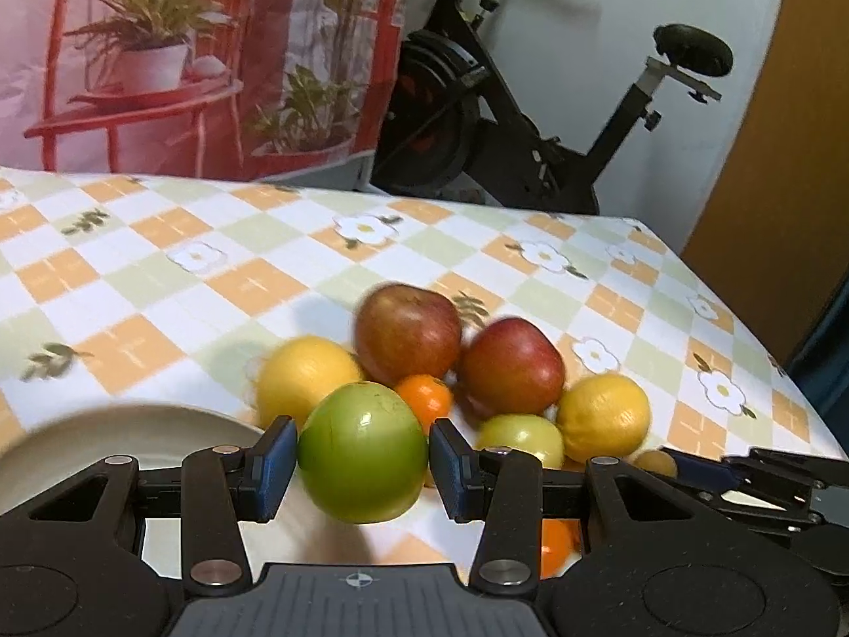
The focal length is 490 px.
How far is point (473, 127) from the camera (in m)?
1.28
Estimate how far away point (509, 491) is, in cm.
8.6
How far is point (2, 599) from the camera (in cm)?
4.3
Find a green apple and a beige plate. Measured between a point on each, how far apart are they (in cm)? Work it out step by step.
Green apple: at (364, 453), depth ≈ 14.0 cm
Beige plate: at (108, 427), depth ≈ 21.3 cm
Offset across the image ≈ 12.5 cm
Depth offset = 21.3 - 14.0 = 7.3 cm
Straight-line distance = √(offset across the image² + depth offset²) = √(12.5² + 7.3²) = 14.5 cm
